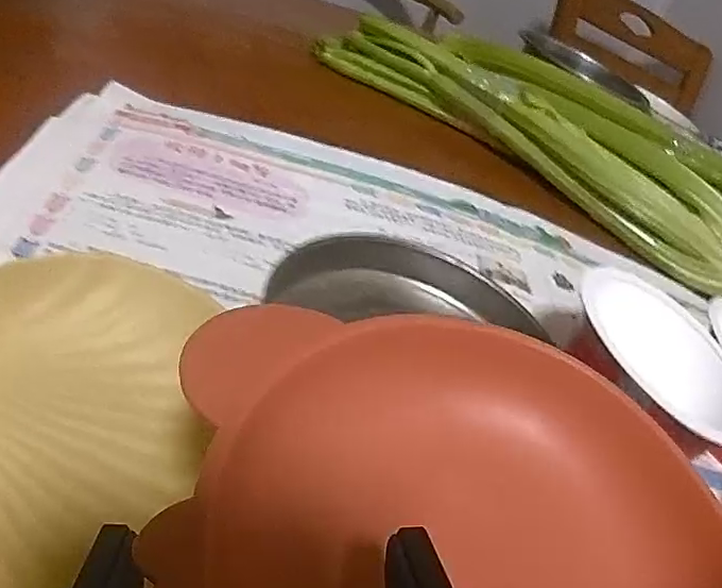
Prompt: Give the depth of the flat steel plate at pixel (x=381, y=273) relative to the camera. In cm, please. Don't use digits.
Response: Thirty-two centimetres.

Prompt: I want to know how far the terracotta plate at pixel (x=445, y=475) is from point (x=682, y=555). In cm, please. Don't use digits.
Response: Seven centimetres.

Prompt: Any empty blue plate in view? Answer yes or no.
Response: No.

